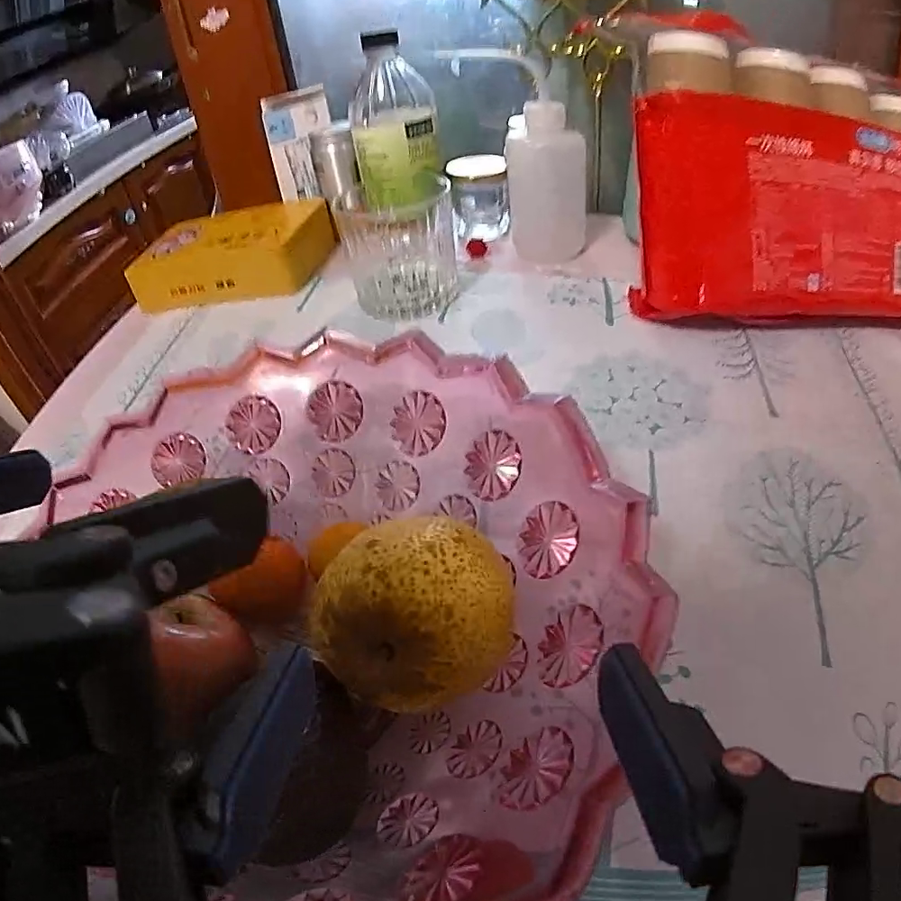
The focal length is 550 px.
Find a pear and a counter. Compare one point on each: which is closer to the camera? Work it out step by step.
Pear: pixel (414, 613), depth ≈ 16.4 cm
Counter: pixel (858, 518), depth ≈ 24.0 cm
Compare the depths: 16.4 < 24.0
Closer to the camera: pear
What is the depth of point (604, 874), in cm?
16.5
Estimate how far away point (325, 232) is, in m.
0.448
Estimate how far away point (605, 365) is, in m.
0.326
